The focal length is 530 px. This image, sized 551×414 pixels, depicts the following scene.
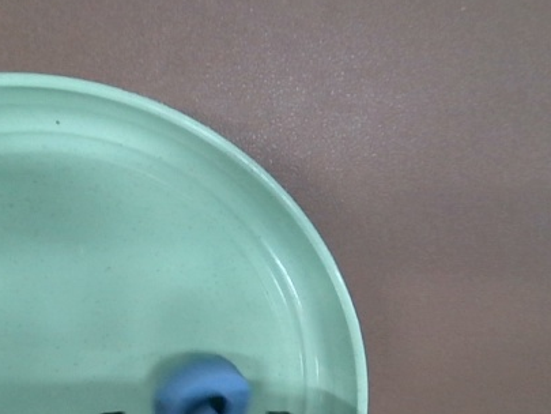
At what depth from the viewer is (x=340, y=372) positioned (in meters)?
0.162

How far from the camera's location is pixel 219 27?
0.541ft

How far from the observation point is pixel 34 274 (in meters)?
0.156

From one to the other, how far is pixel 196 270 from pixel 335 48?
83 millimetres

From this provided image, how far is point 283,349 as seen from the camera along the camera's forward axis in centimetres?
17.0

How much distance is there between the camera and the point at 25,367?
15.8cm

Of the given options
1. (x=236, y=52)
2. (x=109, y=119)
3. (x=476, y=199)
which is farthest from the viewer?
(x=476, y=199)

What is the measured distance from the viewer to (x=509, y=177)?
188mm

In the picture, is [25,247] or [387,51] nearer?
[25,247]

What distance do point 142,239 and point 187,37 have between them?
0.063 m

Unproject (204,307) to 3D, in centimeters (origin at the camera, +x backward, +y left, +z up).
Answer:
(-16.7, 2.3, -3.2)

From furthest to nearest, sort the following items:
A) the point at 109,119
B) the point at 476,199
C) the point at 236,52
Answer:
the point at 476,199, the point at 236,52, the point at 109,119

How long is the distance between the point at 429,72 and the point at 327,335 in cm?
9.1

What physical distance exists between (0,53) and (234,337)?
0.113 meters

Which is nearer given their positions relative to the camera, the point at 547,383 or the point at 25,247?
the point at 25,247

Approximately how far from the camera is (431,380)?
0.625 ft

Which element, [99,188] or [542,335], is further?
[542,335]

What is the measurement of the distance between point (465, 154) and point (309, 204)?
5.6cm

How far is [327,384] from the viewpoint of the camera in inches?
6.53

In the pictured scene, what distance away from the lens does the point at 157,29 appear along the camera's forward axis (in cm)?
16.1

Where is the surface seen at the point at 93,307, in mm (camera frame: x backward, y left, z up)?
(-161, 58, -32)

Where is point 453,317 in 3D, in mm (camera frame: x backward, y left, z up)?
(-190, -63, -40)

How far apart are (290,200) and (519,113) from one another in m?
0.092
